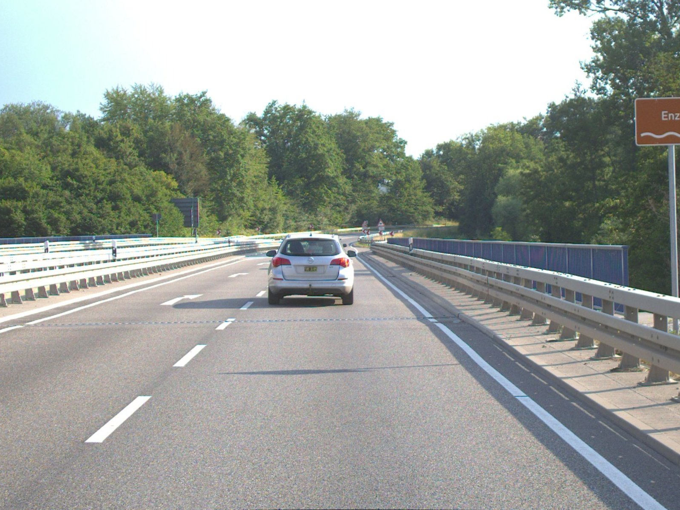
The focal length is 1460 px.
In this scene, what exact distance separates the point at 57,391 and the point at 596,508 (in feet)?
22.8

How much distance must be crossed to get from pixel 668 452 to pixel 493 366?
6.43m

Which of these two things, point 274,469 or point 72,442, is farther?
point 72,442

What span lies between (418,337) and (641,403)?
819 centimetres

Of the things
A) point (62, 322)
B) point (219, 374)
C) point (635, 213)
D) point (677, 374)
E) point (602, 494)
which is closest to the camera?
point (602, 494)

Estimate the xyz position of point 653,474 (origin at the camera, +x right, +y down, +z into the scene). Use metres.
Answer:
(1.95, 1.36, 9.07)

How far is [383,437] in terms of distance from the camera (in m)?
10.7

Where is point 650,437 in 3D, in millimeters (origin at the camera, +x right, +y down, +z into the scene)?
(2252, 1319, 10549)

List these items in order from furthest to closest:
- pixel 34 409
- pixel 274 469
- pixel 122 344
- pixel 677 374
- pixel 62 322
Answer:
1. pixel 62 322
2. pixel 122 344
3. pixel 677 374
4. pixel 34 409
5. pixel 274 469

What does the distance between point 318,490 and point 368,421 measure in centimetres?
327

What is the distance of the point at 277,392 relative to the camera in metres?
13.7

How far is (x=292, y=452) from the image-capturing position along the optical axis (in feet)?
32.8

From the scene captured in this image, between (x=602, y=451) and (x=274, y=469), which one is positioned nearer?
(x=274, y=469)

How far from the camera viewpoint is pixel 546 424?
1160 centimetres

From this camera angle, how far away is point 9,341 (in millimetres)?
19326

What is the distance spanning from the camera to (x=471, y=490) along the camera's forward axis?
8532mm

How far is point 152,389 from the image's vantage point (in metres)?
13.8

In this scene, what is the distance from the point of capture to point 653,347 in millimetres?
12836

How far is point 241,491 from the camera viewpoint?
8375 millimetres

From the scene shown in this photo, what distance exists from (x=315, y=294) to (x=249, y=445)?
19563mm

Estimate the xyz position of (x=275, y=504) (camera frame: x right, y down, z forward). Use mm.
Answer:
(-359, 1377, 8090)

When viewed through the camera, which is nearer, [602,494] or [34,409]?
[602,494]

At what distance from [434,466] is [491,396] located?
4.07 m
